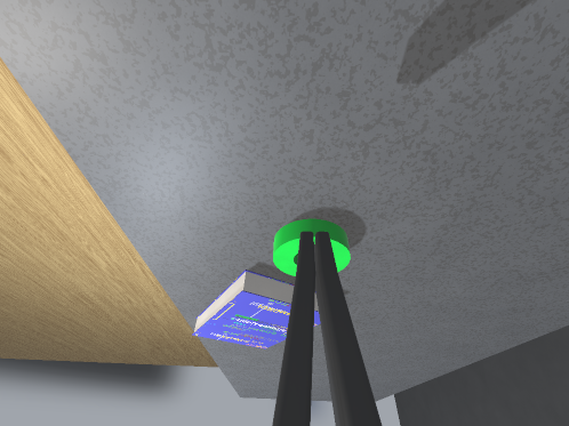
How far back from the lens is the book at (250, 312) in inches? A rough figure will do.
12 inches

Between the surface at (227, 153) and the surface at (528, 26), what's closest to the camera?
the surface at (528, 26)

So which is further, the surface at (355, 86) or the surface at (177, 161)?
the surface at (177, 161)

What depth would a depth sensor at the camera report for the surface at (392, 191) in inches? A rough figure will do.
8 inches

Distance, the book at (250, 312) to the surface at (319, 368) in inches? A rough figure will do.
18 inches

